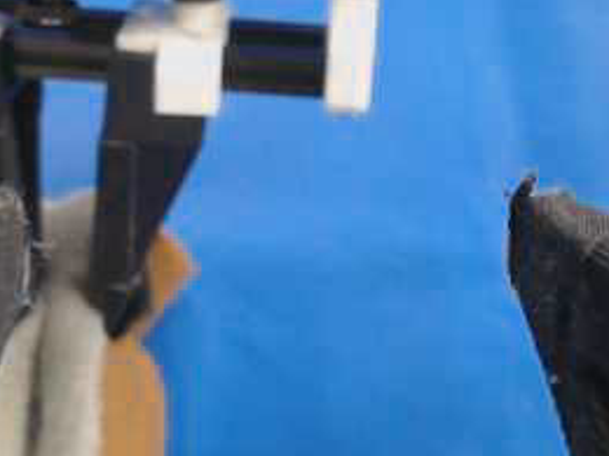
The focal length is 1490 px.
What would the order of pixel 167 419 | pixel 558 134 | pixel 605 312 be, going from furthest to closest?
pixel 558 134 > pixel 167 419 > pixel 605 312

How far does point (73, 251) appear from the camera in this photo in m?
0.36

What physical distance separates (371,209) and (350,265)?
0.069 ft

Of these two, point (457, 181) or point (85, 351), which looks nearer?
point (85, 351)

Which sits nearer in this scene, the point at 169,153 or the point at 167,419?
the point at 169,153

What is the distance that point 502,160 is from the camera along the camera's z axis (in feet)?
1.45

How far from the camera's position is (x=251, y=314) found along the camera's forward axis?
41.0 cm

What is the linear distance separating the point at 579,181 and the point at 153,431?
6.22 inches

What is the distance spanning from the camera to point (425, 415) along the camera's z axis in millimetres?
393

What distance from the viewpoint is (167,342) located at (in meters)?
0.40

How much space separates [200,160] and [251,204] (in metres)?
0.02

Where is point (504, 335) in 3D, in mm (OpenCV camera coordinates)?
(54, 29, 408)

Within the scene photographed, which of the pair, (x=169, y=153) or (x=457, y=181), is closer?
(x=169, y=153)

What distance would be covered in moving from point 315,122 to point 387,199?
36 millimetres

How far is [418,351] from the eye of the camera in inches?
15.91

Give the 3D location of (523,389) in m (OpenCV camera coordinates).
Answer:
(0.058, 0.043, 0.399)

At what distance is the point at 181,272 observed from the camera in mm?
395

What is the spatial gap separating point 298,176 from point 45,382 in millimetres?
130

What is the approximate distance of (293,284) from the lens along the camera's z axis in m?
0.42

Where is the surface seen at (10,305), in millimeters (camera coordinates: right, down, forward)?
(-32, 8, 161)

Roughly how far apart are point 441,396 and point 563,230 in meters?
0.25

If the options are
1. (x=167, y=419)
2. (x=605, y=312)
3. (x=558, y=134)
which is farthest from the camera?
(x=558, y=134)

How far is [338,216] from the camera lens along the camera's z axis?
0.43 metres
